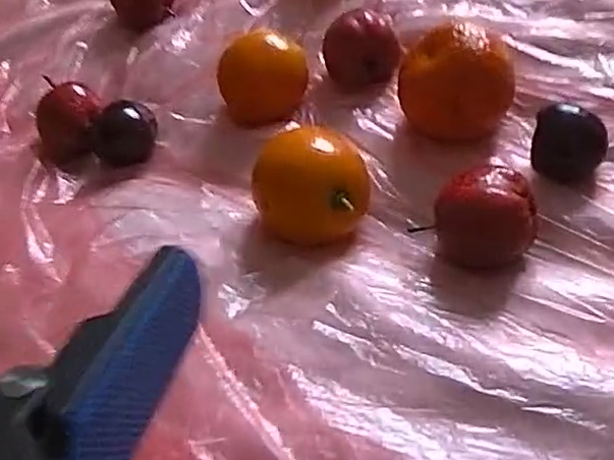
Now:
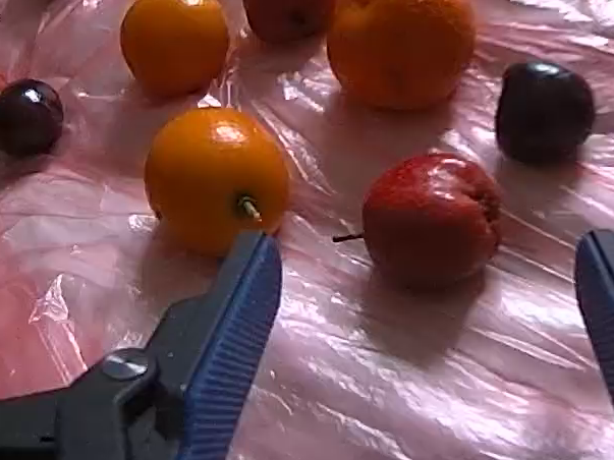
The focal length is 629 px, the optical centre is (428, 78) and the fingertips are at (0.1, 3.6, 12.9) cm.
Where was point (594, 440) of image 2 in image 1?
[612, 370]
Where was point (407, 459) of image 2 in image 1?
[473, 384]
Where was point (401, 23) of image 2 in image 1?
[463, 71]
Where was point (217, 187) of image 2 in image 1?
[317, 186]
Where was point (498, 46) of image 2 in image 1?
[530, 95]
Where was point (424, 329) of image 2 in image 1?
[479, 295]
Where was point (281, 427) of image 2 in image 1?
[373, 364]
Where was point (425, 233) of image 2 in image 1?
[484, 221]
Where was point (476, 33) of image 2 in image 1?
[515, 83]
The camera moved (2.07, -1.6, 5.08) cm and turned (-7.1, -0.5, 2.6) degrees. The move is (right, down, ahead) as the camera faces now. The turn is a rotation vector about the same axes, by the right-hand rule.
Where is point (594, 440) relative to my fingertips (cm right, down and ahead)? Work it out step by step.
Match in image 1: (612, 370)
Lens distortion: too large to triangulate
Estimated depth ≈ 11.2 cm
Right of the camera ≈ 3.5 cm
Down from the camera ≈ 7.6 cm
Offset = (right, down, depth) - fingertips = (3.5, 7.6, 11.2) - (0.1, 3.6, 12.9) = (3.4, 4.0, -1.7) cm
Would closing now pinch that exact spot? no
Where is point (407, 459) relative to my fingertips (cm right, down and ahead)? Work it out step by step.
Match in image 1: (473, 384)
Lens distortion: too large to triangulate
Estimated depth ≈ 11.2 cm
Right of the camera ≈ -0.4 cm
Down from the camera ≈ 7.8 cm
Offset = (right, down, depth) - fingertips = (-0.4, 7.8, 11.2) - (0.1, 3.6, 12.9) = (-0.5, 4.2, -1.7) cm
Would closing now pinch that exact spot? no
